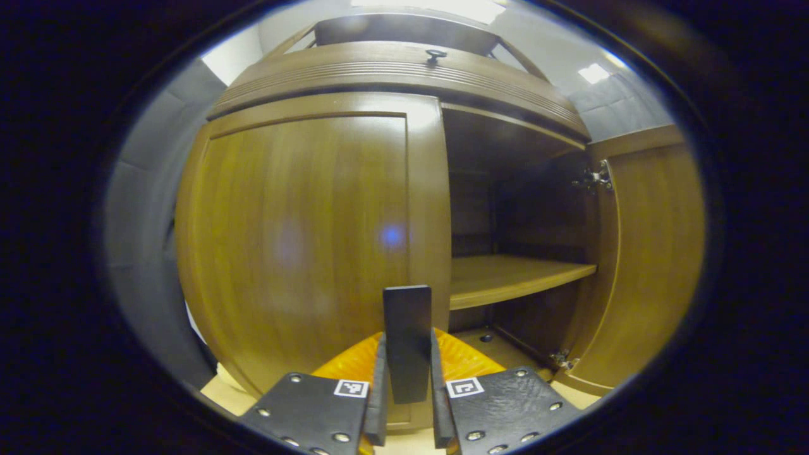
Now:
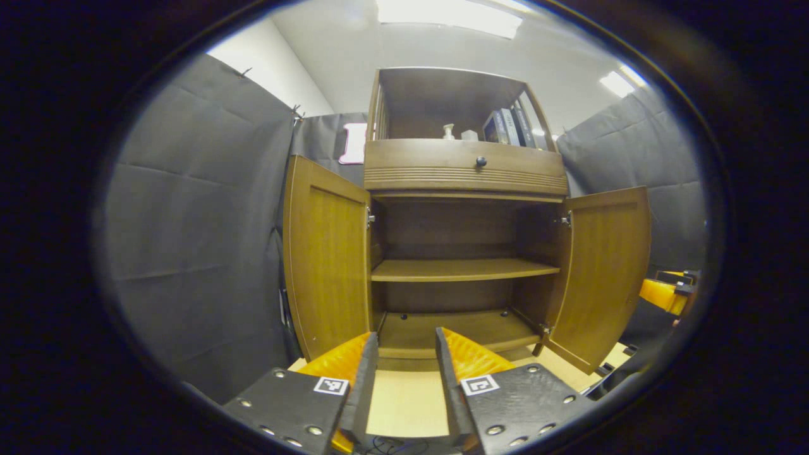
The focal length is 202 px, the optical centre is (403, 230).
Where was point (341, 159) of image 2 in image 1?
hidden
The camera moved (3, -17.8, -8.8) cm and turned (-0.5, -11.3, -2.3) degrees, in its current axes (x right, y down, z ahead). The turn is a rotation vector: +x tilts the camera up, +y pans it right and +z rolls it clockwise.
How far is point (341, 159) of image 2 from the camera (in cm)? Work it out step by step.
In image 1: hidden, so can't triangulate
Depth ≈ 44.9 cm
